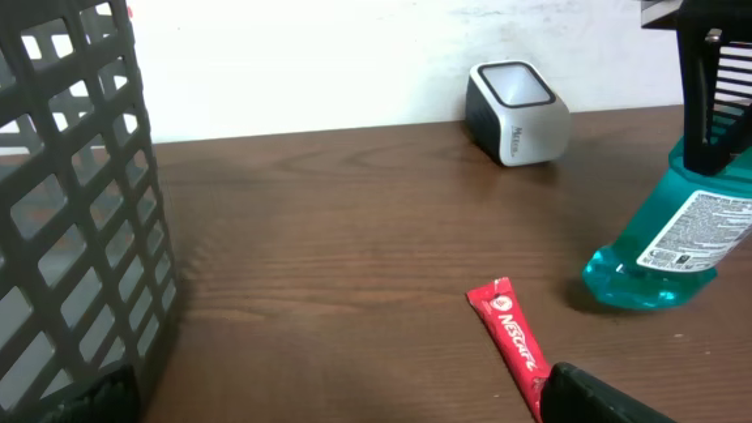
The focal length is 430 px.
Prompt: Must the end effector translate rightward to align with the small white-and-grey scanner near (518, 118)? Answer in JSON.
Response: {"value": true}

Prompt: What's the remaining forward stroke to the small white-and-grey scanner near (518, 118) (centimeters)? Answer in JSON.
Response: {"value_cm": 39.3}

